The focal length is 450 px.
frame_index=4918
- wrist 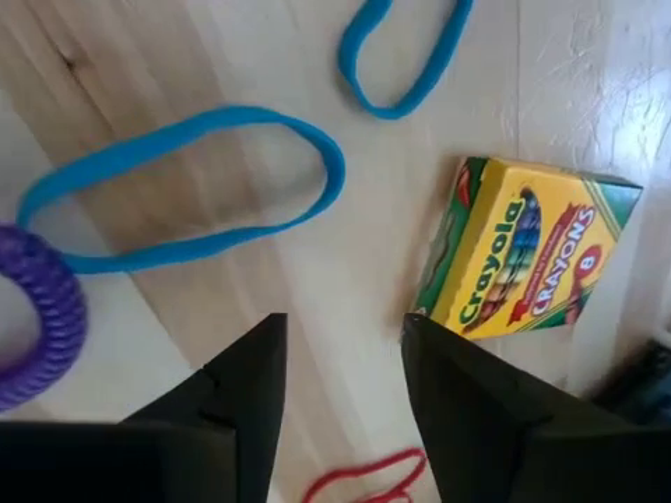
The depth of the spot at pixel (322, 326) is 15 cm.
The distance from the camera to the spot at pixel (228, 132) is 11 cm.
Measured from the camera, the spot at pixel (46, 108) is 9 cm away.
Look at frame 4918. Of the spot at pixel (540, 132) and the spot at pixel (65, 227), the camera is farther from the spot at pixel (540, 132).
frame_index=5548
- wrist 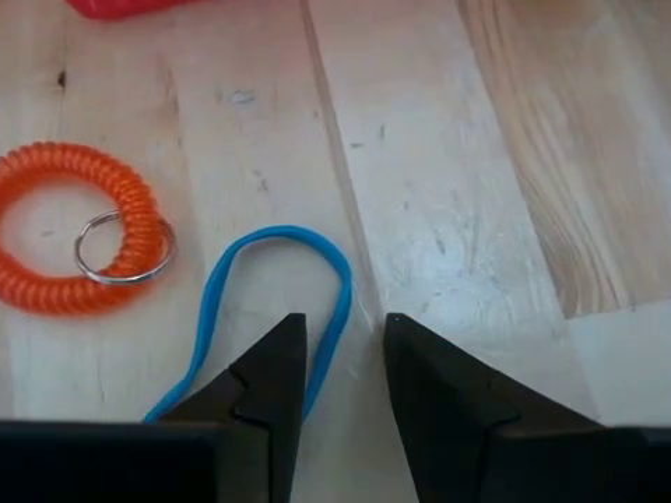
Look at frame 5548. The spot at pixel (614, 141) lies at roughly 13 cm from the camera.
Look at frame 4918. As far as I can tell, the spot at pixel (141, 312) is 12 cm from the camera.
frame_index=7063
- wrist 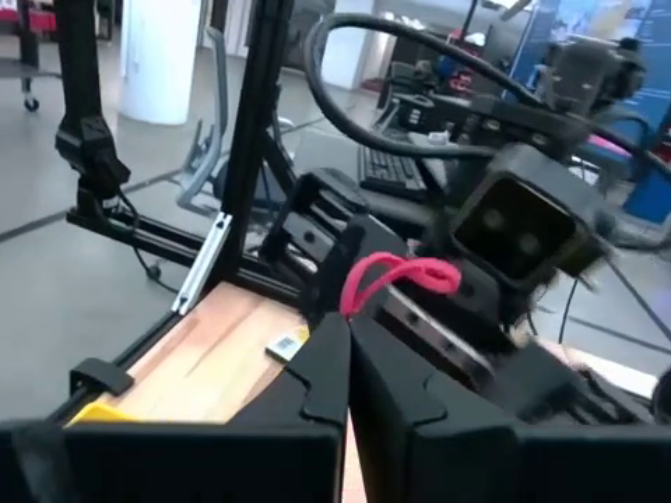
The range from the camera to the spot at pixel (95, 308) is 175 cm.
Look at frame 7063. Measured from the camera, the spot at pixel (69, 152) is 64 cm away.
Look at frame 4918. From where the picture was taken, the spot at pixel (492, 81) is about 15 cm away.
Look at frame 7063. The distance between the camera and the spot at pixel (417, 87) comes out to 387 cm.
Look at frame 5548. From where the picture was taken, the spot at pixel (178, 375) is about 11 cm away.
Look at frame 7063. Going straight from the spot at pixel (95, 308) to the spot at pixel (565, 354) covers 167 cm.
